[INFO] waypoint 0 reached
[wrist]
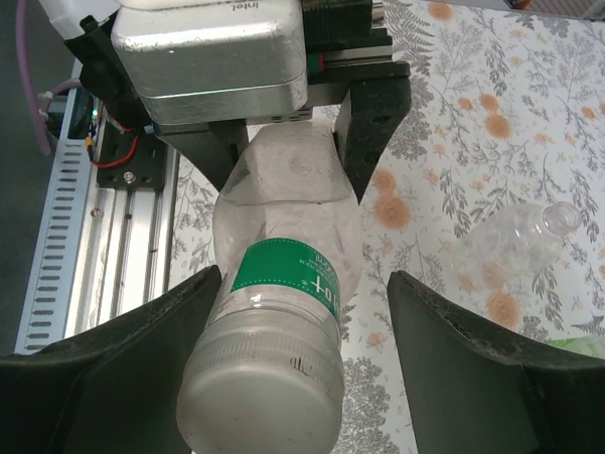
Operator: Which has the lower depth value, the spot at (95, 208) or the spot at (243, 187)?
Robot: the spot at (243, 187)
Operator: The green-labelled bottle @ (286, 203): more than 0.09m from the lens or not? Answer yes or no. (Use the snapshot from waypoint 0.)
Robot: yes
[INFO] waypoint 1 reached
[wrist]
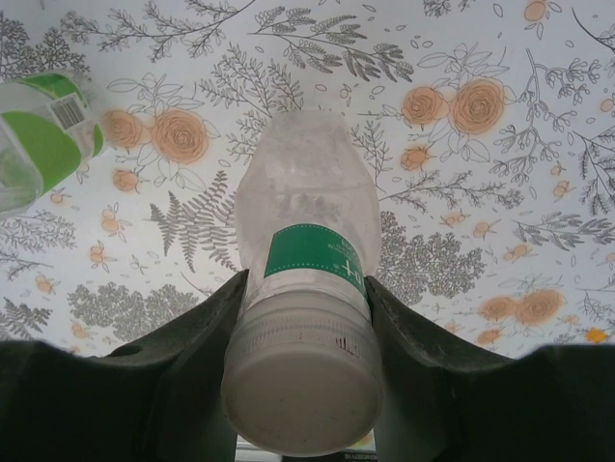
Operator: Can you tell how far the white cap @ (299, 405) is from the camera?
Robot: around 0.090m
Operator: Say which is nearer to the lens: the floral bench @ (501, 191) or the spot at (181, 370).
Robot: the spot at (181, 370)
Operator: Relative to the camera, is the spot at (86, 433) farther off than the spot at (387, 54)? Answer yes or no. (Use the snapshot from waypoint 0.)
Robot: no
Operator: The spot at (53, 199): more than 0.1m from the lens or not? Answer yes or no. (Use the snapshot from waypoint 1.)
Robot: yes
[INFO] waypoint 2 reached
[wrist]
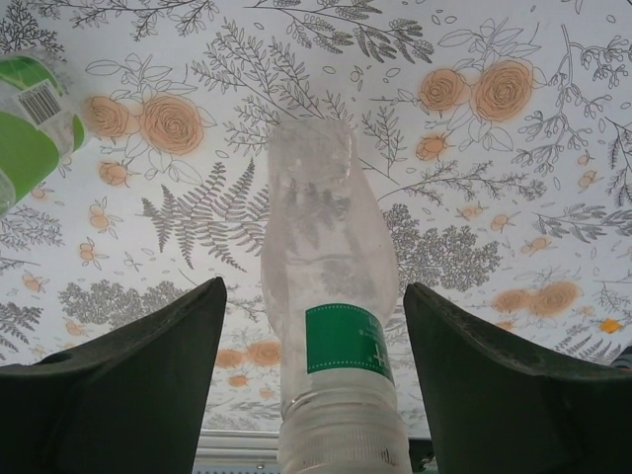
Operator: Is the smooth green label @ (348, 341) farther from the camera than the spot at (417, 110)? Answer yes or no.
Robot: no
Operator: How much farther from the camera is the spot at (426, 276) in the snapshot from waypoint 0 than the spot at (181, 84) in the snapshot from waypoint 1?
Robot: 0.202m
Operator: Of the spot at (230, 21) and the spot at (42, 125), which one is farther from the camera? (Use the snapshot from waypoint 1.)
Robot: the spot at (230, 21)
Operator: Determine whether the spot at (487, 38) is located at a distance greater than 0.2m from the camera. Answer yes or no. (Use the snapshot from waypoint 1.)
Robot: yes
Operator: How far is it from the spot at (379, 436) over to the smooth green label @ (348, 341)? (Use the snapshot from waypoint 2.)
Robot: around 0.026m
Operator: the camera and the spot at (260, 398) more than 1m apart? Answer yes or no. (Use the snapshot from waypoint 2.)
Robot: no
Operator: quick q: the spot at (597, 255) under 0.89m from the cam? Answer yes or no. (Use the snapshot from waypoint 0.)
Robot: yes
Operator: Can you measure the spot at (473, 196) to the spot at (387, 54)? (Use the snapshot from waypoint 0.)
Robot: around 0.411m
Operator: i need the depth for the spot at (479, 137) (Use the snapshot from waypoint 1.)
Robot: around 0.283m
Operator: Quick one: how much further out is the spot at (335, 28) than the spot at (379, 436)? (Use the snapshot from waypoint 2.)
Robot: around 0.126m
